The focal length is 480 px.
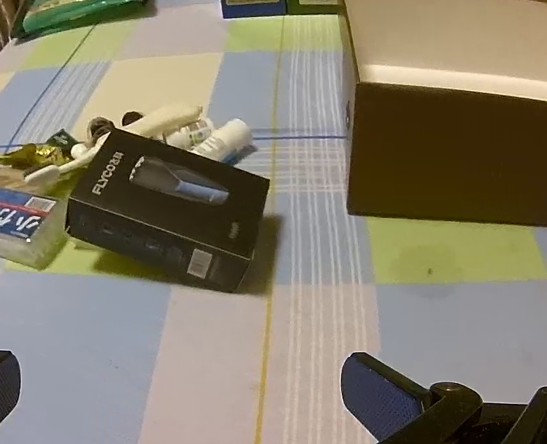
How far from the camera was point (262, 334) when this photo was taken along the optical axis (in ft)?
1.07

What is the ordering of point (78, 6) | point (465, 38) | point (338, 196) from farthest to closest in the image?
point (78, 6) → point (465, 38) → point (338, 196)

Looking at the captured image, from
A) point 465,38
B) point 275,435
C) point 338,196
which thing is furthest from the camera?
point 465,38

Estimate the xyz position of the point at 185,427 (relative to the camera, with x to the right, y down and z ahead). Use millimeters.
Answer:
(-51, 126, 280)

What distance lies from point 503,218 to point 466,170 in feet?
0.22

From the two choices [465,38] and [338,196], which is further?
[465,38]

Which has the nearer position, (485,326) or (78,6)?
(485,326)

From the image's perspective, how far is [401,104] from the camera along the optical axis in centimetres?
31.7

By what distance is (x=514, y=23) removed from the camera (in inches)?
19.17

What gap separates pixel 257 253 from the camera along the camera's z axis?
1.221ft

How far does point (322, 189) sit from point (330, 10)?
36.1 cm

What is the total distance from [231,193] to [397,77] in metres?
0.30

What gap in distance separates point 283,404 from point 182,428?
64mm

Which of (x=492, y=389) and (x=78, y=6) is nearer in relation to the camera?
(x=492, y=389)

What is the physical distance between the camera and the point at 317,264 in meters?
0.37

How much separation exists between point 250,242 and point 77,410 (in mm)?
160

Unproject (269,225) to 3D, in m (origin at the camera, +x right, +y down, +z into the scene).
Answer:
(-0.003, 0.003, 0.392)

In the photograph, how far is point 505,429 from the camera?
0.263ft

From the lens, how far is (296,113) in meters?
0.50

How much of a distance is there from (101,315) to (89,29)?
509mm

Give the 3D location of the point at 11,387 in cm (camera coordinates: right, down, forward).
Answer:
(-6.1, 4.0, 9.9)

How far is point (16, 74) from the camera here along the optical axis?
592 millimetres

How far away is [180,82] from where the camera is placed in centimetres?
54.6
